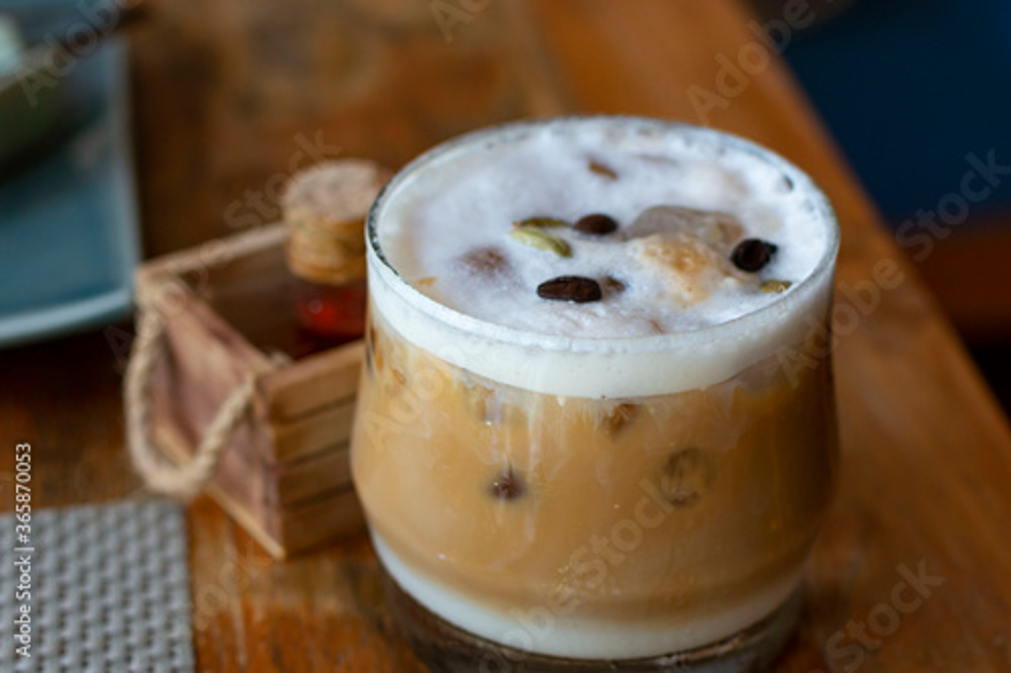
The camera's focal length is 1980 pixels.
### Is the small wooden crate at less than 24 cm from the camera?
no

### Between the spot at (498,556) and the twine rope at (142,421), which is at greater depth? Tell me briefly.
The twine rope at (142,421), by depth.

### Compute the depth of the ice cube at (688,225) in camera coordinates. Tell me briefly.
Approximately 38.0 cm.

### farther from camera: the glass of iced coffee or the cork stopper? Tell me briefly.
The cork stopper is further away.

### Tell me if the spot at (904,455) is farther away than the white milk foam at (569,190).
yes

